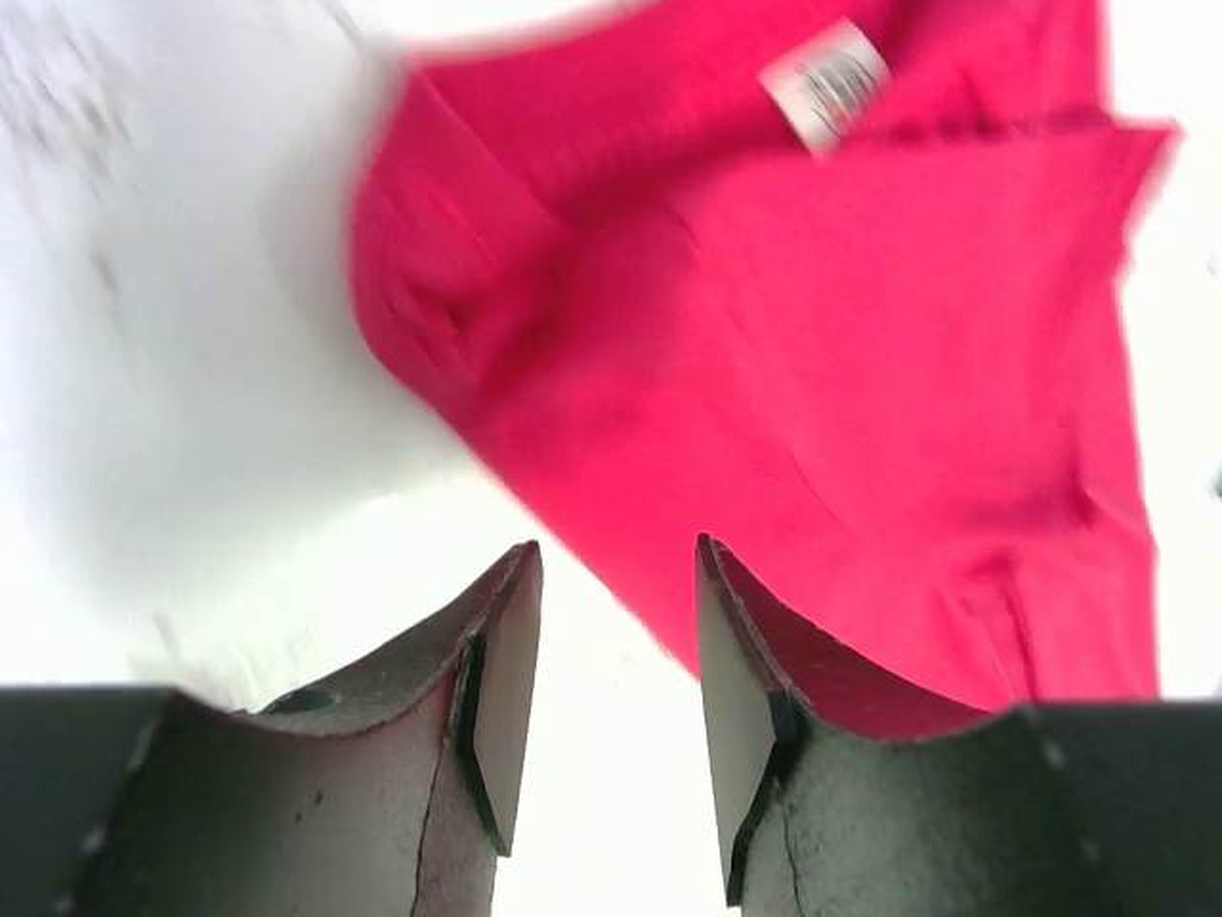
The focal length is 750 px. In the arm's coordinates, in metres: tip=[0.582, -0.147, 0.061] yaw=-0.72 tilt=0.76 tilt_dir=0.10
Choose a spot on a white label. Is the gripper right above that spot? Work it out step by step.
White label: at (825, 81)
Going straight down, the gripper lands at: (528, 493)
Gap right in the image ≈ 0.083 m
Gap up in the image ≈ 0.093 m
Image right, in the arm's axes = (cos(yaw), sin(yaw)) = (cos(-0.72), sin(-0.72)) = (0.752, -0.659)
Image up, in the arm's axes = (-sin(yaw), cos(yaw)) = (0.659, 0.752)
Move = gap right * image right + gap up * image up = 0.083 * (0.752, -0.659) + 0.093 * (0.659, 0.752) = (0.124, 0.015) m
New position = tip + move = (0.582, -0.147) + (0.124, 0.015) = (0.706, -0.132) m
Distance to move = sqrt(0.124^2 + 0.015^2) = 0.125 m
Lined up (within 0.02 m)? 0.125 >= 0.02, so no
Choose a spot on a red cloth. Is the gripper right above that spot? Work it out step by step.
Red cloth: at (842, 363)
Going straight down, the gripper lands at: (528, 493)
Gap right in the image ≈ 0.102 m
Gap up in the image ≈ 0.019 m
Image right, in the arm's axes = (cos(yaw), sin(yaw)) = (cos(-0.72), sin(-0.72)) = (0.752, -0.659)
Image up, in the arm's axes = (-sin(yaw), cos(yaw)) = (0.659, 0.752)
Move = gap right * image right + gap up * image up = 0.102 * (0.752, -0.659) + 0.019 * (0.659, 0.752) = (0.089, -0.053) m
New position = tip + move = (0.582, -0.147) + (0.089, -0.053) = (0.671, -0.200) m
Distance to move = sqrt(0.089^2 + (-0.053)^2) = 0.104 m
Lined up (within 0.02 m)? 0.104 >= 0.02, so no
